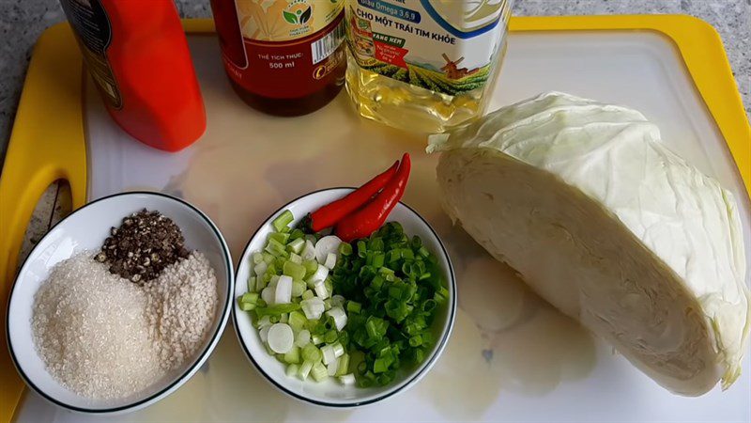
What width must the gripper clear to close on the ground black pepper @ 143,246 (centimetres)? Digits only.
4.2

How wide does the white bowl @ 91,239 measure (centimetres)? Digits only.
11.3

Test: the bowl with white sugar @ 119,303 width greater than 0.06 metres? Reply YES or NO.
YES

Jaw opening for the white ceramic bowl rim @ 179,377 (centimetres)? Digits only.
10.7

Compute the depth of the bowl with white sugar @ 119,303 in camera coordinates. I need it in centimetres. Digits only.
46.3

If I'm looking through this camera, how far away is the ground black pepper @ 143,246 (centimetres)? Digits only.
48.0

